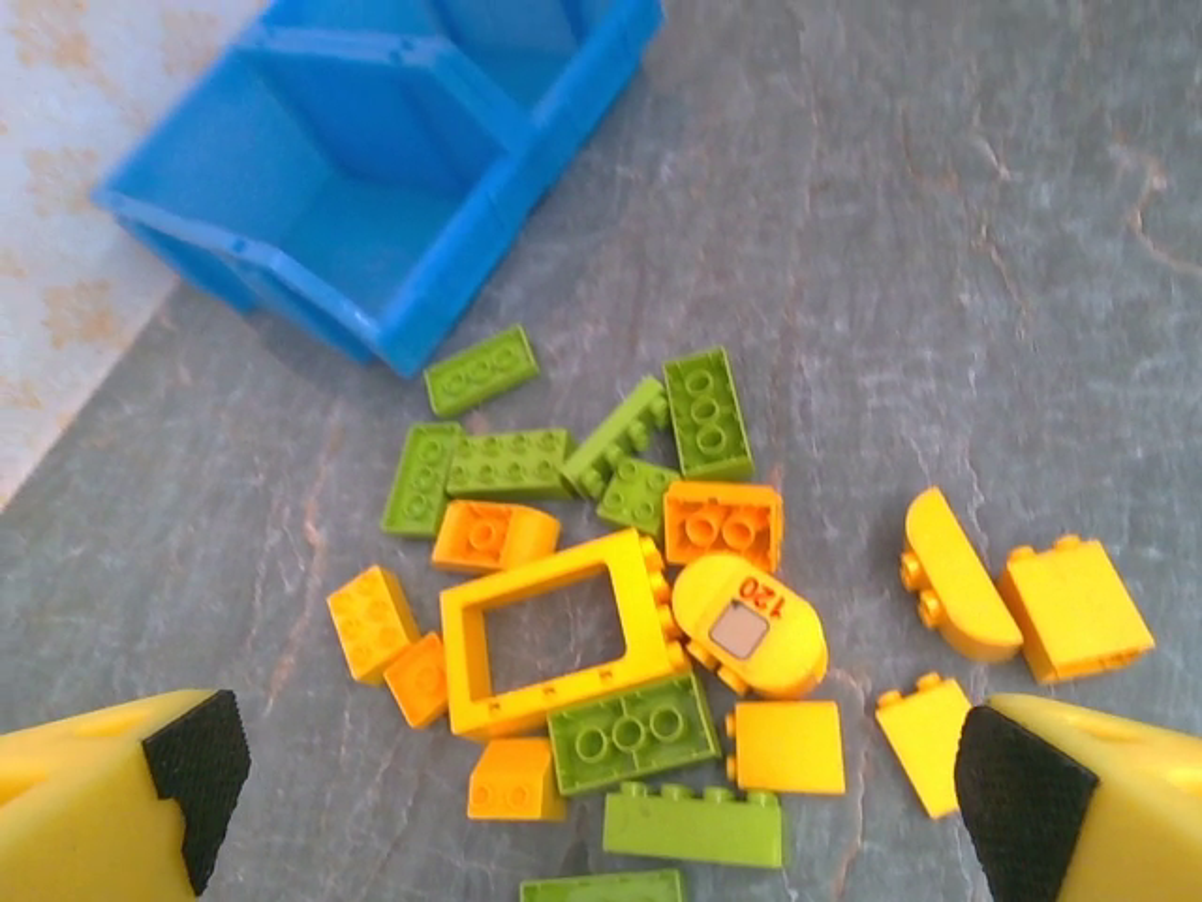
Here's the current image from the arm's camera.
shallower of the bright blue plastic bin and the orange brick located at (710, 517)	the orange brick
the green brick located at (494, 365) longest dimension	6.4cm
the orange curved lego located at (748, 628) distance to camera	28.5cm
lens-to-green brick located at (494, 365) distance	42.5cm
